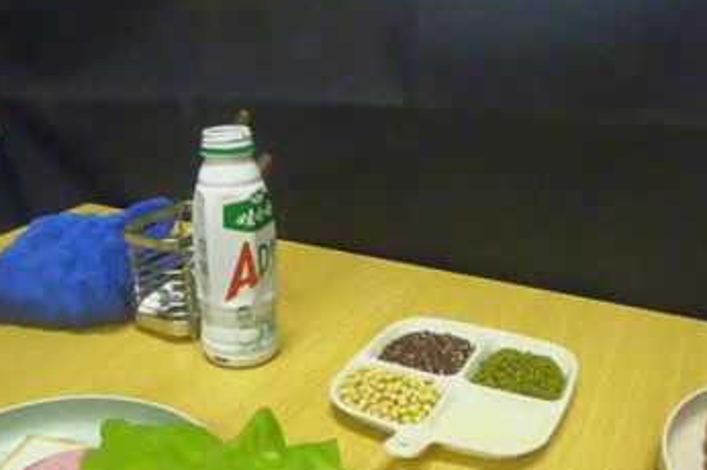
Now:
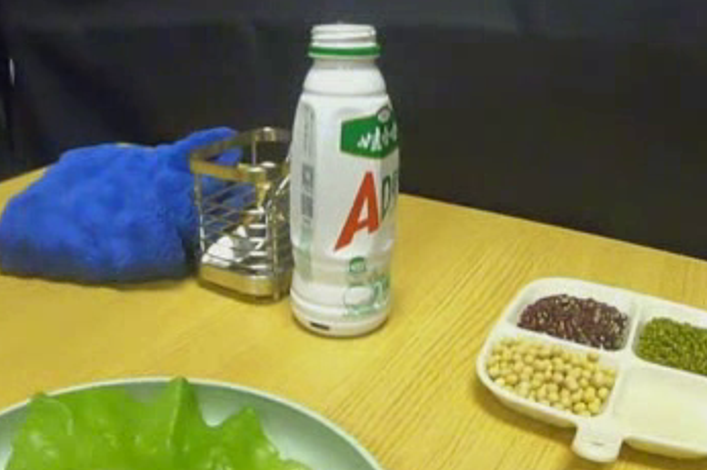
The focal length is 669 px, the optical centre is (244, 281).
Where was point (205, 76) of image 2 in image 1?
[154, 141]
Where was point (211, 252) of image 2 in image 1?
[144, 303]
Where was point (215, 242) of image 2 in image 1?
[147, 295]
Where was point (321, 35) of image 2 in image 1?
[211, 137]
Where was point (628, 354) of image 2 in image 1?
[460, 378]
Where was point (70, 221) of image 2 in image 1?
[35, 279]
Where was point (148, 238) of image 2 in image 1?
[94, 292]
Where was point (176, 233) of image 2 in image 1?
[116, 289]
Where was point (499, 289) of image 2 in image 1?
[372, 327]
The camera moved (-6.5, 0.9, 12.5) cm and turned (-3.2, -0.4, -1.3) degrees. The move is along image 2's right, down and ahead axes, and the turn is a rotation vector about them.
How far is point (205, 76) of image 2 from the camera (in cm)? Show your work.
In image 1: (154, 141)
Lens distortion: too large to triangulate
Depth by eye: about 76.7 cm
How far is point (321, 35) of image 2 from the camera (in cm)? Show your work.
In image 1: (211, 137)
Lens distortion: too large to triangulate
Depth by eye: about 35.0 cm
